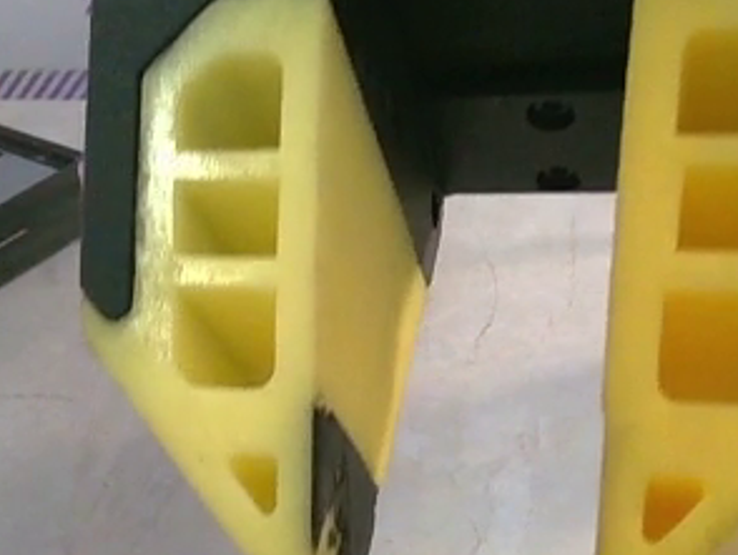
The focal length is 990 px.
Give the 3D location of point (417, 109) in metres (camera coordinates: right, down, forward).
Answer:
(0.007, -0.023, 0.140)

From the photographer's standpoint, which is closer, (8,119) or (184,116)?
(184,116)

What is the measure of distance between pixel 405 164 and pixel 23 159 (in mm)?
432

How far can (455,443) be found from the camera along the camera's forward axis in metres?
0.386

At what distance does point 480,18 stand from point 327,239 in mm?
46

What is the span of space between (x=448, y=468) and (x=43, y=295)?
23.2 centimetres

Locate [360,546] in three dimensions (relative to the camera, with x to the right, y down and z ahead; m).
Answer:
(-0.001, 0.029, 0.105)

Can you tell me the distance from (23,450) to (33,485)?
0.022 m

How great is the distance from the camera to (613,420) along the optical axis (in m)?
0.085

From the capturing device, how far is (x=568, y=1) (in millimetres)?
125

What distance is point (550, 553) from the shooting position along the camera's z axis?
0.336 m

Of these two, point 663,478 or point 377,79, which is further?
point 377,79

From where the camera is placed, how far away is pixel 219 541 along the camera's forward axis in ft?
1.157

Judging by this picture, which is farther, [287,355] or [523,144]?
[523,144]

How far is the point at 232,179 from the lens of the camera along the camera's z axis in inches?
3.90

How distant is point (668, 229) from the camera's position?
0.285 ft

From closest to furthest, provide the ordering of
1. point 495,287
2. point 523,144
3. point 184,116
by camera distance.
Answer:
point 184,116
point 523,144
point 495,287

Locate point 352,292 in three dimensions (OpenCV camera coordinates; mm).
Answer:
(-2, 2, 107)

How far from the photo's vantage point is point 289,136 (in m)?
0.099

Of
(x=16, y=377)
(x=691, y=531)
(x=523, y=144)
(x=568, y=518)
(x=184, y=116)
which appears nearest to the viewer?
(x=691, y=531)

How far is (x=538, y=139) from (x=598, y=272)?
34.3cm

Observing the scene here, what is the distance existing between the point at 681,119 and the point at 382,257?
4.1cm

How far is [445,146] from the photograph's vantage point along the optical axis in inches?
5.89
